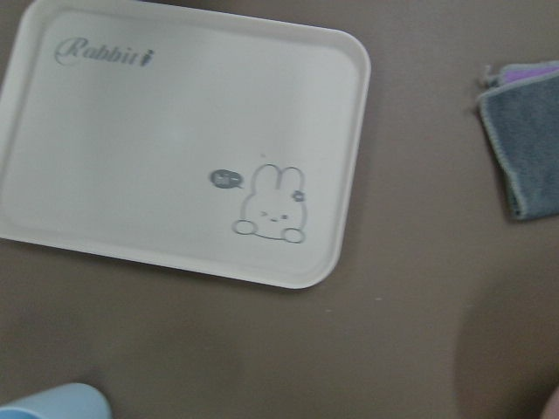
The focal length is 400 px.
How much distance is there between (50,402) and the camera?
26.6 centimetres

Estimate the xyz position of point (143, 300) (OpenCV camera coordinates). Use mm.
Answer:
(-113, 76, 334)

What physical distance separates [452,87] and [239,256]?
0.235 meters

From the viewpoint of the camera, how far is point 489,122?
342mm

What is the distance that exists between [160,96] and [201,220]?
11.6 centimetres

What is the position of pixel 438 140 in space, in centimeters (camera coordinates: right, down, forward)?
(13.6, -5.8, 34.7)

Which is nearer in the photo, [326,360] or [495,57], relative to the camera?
[326,360]

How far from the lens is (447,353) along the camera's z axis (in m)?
0.326

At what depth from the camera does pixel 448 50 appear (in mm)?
357

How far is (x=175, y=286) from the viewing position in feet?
1.098

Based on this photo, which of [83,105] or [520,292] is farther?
[83,105]

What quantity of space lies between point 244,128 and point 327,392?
0.750ft

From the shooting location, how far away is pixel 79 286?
0.335m

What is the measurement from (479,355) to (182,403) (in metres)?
0.241

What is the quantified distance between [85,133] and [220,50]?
13.9cm

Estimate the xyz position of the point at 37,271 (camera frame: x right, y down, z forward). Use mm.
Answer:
(-203, 53, 337)

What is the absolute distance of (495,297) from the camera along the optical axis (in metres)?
0.331

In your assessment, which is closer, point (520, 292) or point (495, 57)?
point (520, 292)

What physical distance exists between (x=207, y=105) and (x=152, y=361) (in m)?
0.220

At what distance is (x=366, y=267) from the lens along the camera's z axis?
1.100 feet

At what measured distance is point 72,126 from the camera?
35.1 cm
